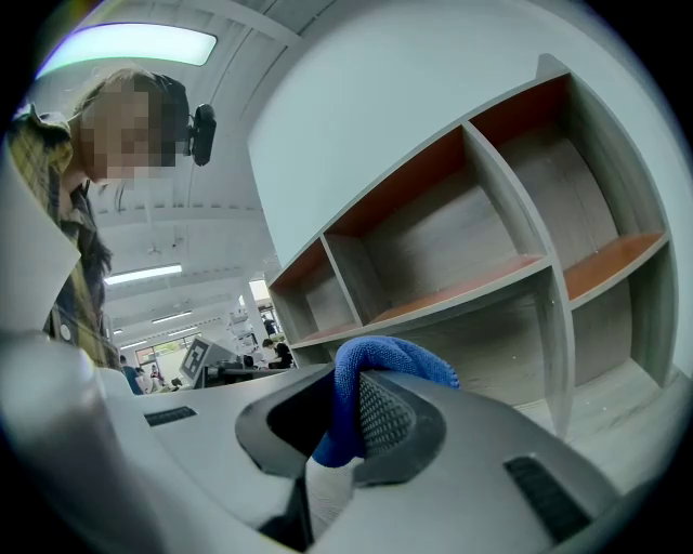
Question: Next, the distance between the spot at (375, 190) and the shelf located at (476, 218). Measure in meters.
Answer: About 0.207 meters.

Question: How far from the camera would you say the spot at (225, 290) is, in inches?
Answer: About 146.7 inches.

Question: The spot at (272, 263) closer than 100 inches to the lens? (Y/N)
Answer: N.

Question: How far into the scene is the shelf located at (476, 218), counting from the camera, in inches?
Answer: About 10.0 inches.

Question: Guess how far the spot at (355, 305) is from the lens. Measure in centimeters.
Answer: About 30.7 centimeters.

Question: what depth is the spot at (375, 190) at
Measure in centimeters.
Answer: About 25.3 centimeters.

